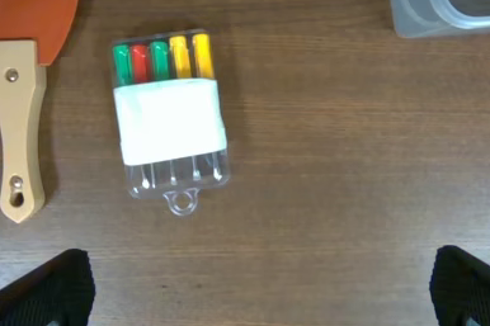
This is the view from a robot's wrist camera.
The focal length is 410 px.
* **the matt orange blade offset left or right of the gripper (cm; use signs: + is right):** -18.1
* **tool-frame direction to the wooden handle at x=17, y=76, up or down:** down
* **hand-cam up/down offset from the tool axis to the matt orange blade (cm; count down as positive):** -2.3
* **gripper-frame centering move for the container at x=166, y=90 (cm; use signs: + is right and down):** [-6.5, 3.0]
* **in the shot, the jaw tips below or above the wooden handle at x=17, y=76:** below
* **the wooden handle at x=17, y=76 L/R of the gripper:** left
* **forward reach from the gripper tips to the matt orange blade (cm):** 22.6
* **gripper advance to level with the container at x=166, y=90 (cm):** 18.8
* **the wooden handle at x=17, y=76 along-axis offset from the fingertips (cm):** 20.3
